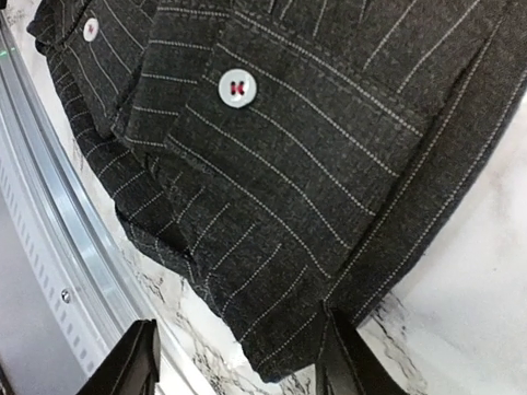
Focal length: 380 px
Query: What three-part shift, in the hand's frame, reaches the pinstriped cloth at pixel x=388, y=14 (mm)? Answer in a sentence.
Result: Go 40 millimeters to the right, 80 millimeters up and 27 millimeters forward.
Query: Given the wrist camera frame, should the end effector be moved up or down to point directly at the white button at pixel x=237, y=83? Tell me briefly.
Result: Camera frame says up.
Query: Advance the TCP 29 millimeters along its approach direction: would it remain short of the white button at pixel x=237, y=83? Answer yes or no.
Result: yes
